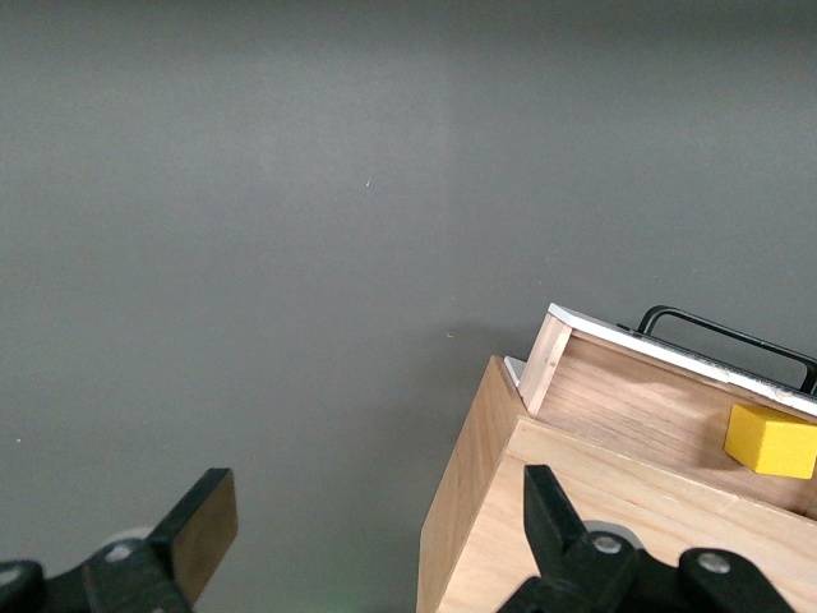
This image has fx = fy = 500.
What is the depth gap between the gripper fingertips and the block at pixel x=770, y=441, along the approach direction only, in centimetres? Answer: Estimated 22.6 cm.
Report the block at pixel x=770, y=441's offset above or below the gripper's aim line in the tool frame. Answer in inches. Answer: Shift 2.4 in down.
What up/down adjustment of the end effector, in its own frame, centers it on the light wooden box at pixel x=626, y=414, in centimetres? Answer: The gripper should go 5.8 cm down.
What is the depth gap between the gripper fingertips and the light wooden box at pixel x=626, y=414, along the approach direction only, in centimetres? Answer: Estimated 29.0 cm.
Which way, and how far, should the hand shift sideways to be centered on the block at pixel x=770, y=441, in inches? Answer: It's 11.7 in to the right.
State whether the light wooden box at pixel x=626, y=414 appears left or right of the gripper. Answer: The answer is right.
